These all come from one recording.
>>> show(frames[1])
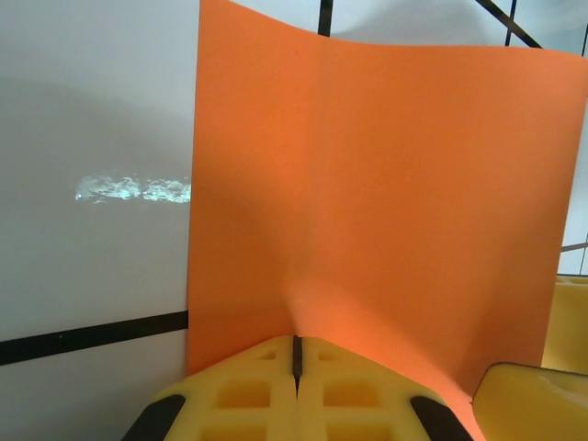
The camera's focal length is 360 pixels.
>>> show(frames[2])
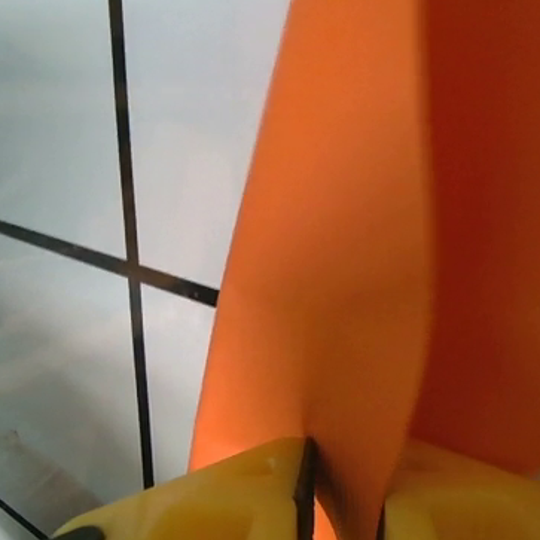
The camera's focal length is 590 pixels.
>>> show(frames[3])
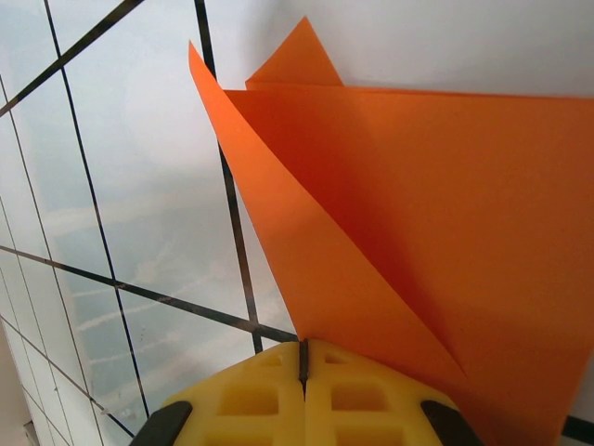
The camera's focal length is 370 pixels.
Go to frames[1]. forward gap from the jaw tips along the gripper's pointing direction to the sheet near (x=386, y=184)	2.5 centimeters
